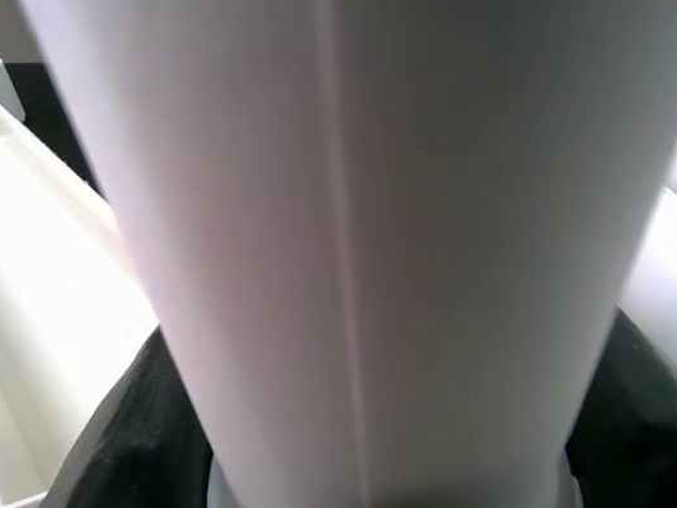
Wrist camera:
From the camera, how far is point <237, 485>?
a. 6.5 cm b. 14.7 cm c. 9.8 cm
a

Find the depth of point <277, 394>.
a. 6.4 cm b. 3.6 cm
a

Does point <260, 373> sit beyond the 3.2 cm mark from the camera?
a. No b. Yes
b

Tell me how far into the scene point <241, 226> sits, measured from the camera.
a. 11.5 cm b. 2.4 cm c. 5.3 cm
c

